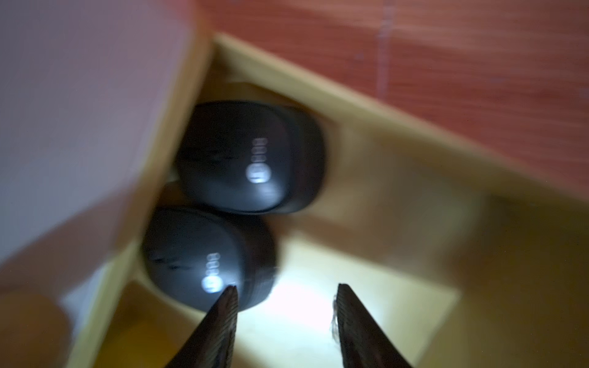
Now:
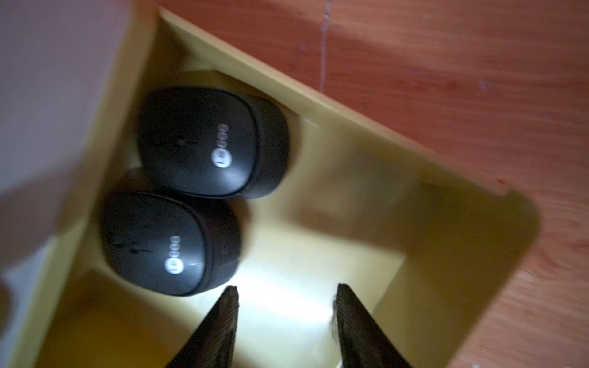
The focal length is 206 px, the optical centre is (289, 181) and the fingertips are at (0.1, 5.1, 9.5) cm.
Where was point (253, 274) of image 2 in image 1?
[287, 295]
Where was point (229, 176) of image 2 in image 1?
[264, 191]
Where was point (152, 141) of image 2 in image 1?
[188, 157]
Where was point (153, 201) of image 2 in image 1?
[190, 216]
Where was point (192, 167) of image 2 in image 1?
[227, 183]
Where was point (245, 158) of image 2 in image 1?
[282, 173]
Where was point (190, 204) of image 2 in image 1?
[227, 220]
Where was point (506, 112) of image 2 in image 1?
out of view
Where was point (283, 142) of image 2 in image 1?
[318, 155]
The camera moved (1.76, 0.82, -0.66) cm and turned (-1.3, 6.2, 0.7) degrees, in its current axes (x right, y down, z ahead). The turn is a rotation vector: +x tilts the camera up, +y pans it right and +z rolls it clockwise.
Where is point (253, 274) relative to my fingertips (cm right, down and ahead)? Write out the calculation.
Same point in image 1: (287, 295)
Lens distortion: small
Without the rotation = (287, 295) rotated by (1.3, -6.2, -0.7) degrees = (266, 290)
Parallax in y = 290 − 274 = 16 px
Pixels from centre = 290 − 181 = 109 px
Depth = (focal length × move down − pixels from centre × move ahead) ÷ parallax = (206 × 0.82 − 109 × (-0.66)) ÷ 16 = (168.92 − (-71.94)) ÷ 16 = 240.86 ÷ 16 = 15.1 cm
Right of the camera ≈ -2.6 cm
Down from the camera ≈ 6.4 cm
From the fingertips = (right, down, depth) − fingertips = (-2.6, 6.4, 15.1) − (0.1, 5.1, 9.5) = (-2.7, 1.3, 5.6) cm
Is that point where the fingertips would close? no
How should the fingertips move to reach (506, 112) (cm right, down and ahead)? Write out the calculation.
Same point in image 1: out of view, so can't triangulate
Estimated depth ≈ 11.6 cm
Right of the camera ≈ 12.3 cm
Down from the camera ≈ -3.6 cm
From the fingertips = (right, down, depth) − fingertips = (12.3, -3.6, 11.6) − (0.1, 5.1, 9.5) = (12.2, -8.7, 2.1) cm
Is that point where the fingertips would close? no
